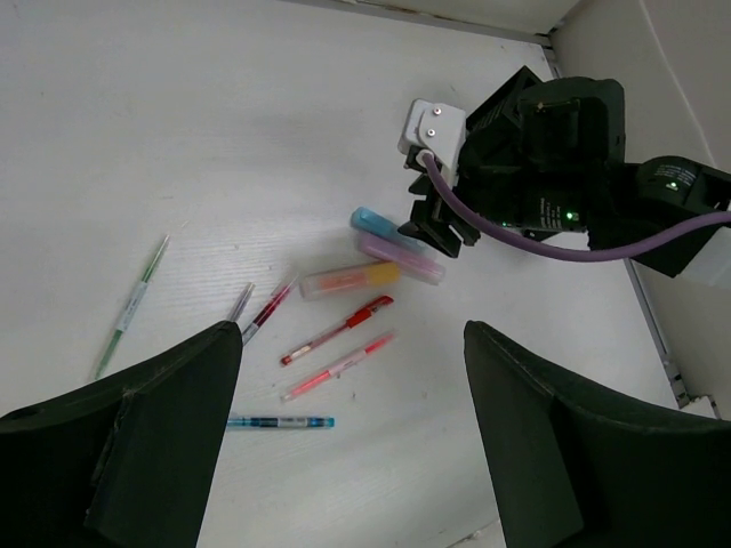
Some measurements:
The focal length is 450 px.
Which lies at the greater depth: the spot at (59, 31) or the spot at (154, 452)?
The spot at (59, 31).

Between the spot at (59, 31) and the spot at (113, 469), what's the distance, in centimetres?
53.5 centimetres.

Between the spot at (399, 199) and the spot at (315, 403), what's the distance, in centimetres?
27.7 centimetres.

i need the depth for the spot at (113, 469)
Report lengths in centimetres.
7.5 centimetres.

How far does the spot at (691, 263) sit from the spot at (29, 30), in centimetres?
61.7 centimetres.

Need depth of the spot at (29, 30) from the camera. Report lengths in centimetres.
43.0 centimetres.

